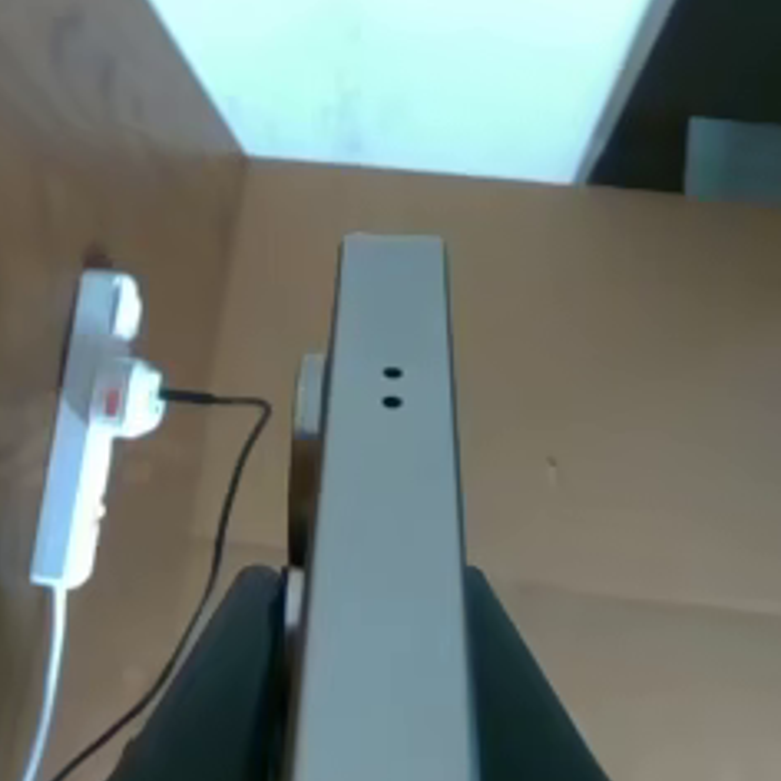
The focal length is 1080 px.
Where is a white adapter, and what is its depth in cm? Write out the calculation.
Location: (107, 385)
Endpoints: (79, 588), (132, 274)
Size in pixels = √((132 − 79)² + (588 − 274)²) = 318 px
Physical size ≈ 21.1 cm
Depth = focal length × physical size / size in pixels = 1080 × 21.1 / 318 = 71.7 cm
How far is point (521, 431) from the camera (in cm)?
108.5
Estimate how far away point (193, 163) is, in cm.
98.8
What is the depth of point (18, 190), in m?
0.609
